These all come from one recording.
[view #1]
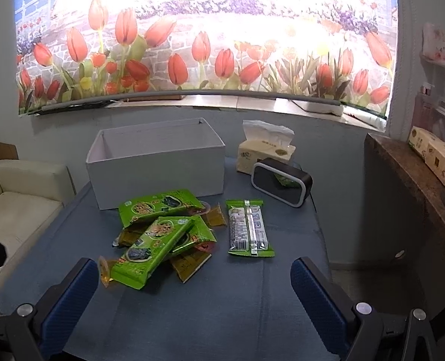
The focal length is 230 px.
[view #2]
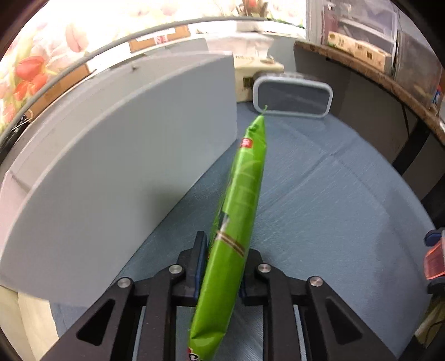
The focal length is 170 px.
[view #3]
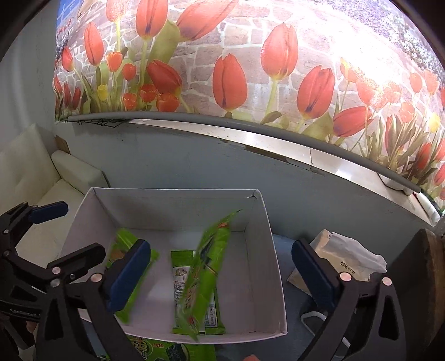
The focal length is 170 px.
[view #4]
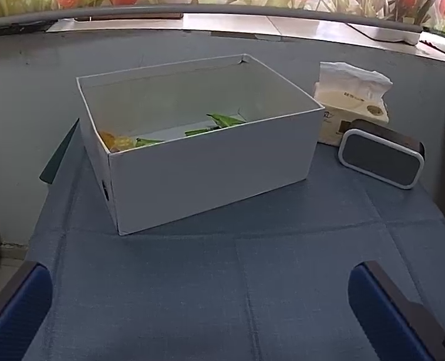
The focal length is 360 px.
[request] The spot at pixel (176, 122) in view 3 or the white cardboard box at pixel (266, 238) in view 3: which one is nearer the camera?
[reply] The white cardboard box at pixel (266, 238) in view 3.
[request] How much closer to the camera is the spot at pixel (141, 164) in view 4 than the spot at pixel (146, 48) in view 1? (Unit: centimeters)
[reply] 24.3 centimeters.
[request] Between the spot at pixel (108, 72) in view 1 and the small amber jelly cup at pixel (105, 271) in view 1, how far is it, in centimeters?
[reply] Around 63.8 centimeters.
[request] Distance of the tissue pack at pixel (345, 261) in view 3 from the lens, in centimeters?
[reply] Around 19.2 centimeters.
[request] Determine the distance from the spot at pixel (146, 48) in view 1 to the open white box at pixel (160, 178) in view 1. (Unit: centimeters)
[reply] Around 44.2 centimeters.
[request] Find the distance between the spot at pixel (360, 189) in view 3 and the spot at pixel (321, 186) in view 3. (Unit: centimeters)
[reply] Around 9.6 centimeters.
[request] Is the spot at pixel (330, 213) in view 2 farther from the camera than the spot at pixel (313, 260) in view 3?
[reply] Yes.
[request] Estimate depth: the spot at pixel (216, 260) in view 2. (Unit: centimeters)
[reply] Around 6.3 centimeters.
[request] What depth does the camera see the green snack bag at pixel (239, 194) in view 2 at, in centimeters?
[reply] Around 7.2 centimeters.
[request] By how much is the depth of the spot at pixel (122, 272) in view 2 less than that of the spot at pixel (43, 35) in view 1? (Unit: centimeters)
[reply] 39.9 centimeters.
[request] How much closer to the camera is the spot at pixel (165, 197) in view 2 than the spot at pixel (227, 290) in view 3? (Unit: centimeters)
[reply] 9.9 centimeters.
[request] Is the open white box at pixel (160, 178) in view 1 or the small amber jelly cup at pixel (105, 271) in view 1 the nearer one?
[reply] The small amber jelly cup.
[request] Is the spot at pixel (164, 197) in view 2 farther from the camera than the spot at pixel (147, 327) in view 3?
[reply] No.
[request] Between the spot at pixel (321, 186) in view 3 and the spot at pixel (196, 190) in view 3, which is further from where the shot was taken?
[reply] The spot at pixel (321, 186) in view 3.
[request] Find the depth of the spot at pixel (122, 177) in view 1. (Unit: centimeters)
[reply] Around 43.1 centimeters.
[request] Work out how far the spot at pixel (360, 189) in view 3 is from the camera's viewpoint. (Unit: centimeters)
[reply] Around 27.7 centimeters.
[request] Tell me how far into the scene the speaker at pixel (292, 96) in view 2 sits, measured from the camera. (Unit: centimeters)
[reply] Around 22.4 centimeters.
